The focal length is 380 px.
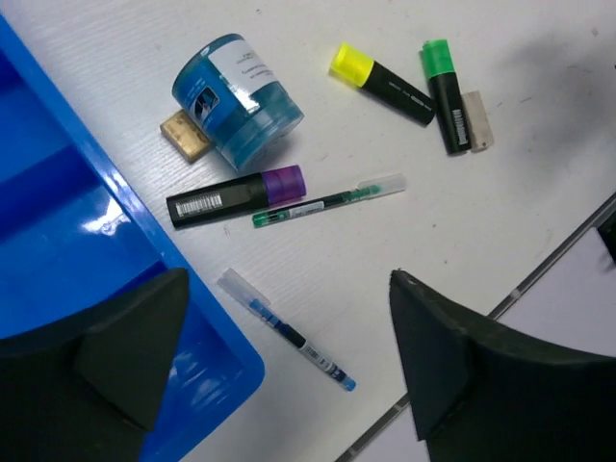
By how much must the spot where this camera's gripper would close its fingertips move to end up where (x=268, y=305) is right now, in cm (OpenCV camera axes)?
(-2.0, 3.9, 14.9)

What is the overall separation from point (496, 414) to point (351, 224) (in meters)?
0.26

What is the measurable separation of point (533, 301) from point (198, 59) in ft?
1.21

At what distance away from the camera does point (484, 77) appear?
0.38 m

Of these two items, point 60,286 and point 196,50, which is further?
point 196,50

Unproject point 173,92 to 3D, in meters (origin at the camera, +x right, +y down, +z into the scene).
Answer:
(-0.087, -0.097, 0.257)

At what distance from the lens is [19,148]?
0.843ft

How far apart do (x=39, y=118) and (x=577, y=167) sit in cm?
50.2

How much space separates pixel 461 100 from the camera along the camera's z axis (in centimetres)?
35.2

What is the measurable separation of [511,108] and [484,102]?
0.110 ft

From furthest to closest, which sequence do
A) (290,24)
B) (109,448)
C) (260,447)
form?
(290,24) > (260,447) > (109,448)

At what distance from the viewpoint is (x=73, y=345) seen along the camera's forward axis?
7.7 centimetres

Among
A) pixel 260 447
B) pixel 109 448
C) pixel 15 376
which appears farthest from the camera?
pixel 260 447

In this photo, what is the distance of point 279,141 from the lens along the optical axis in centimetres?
31.2

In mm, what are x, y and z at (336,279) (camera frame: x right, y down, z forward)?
(30, 38, 317)

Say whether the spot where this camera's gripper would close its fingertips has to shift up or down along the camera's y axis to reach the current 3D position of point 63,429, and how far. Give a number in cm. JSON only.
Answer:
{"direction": "down", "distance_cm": 2.2}

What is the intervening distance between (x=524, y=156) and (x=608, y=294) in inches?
6.93

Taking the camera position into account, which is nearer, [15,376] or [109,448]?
[15,376]

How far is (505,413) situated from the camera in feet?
0.21

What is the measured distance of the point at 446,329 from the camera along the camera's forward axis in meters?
0.09

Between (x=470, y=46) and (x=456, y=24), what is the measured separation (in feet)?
0.08

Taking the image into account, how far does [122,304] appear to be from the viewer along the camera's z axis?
103mm

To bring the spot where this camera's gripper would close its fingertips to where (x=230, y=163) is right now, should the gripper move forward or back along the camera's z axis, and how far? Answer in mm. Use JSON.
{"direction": "forward", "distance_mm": 123}

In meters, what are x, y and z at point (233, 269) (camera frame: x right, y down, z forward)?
(-0.052, 0.027, 0.293)

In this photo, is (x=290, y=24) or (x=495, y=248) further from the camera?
(x=495, y=248)

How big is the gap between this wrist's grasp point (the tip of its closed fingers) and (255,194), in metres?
0.15

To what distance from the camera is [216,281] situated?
0.29m
